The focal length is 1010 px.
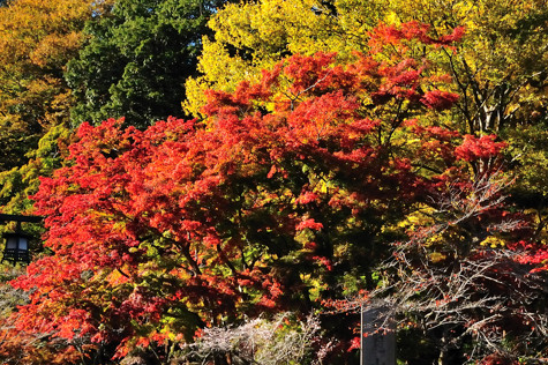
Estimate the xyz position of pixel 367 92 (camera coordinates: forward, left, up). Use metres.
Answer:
(23.03, -2.13, 2.04)

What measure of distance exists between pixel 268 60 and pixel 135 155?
725 centimetres

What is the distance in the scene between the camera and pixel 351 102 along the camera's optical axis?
21.9 meters

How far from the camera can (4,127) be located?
45304 millimetres

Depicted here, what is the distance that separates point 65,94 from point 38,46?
13.1 feet

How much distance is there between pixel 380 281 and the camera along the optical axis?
76.3 ft

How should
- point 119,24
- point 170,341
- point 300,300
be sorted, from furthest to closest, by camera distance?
point 119,24
point 170,341
point 300,300

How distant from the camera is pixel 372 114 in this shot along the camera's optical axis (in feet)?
78.5

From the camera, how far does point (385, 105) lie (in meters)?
24.2

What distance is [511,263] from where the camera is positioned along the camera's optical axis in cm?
2165

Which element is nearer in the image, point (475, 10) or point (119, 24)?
point (475, 10)

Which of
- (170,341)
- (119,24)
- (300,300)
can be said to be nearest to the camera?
(300,300)

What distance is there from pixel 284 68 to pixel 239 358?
7213mm

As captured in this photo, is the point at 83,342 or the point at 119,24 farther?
the point at 119,24

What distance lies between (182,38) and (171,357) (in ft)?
60.7

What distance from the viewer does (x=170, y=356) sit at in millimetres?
26275

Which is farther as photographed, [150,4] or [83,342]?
[150,4]

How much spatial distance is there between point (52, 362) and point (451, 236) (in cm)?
1332

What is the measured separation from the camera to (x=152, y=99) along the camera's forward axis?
4003cm

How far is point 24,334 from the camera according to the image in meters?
29.7

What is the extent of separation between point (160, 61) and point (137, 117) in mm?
2530

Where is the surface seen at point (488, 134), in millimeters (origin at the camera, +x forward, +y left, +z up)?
(23414, -5017, 1108)

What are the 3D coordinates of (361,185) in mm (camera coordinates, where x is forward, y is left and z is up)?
(21475, -1858, -62)
